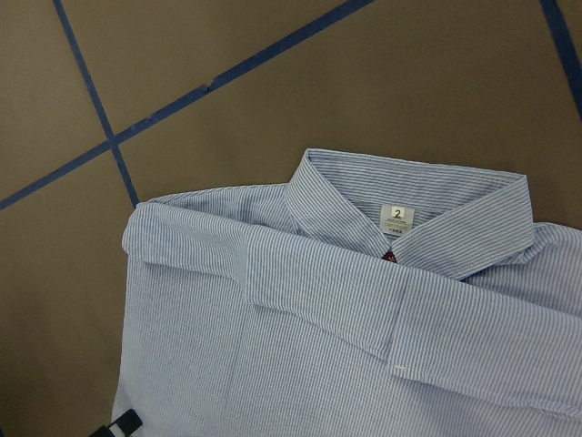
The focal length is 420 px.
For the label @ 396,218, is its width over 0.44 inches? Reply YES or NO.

YES

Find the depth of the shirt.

Approx. 14.9 inches

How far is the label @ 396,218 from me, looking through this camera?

Approx. 13.1 inches

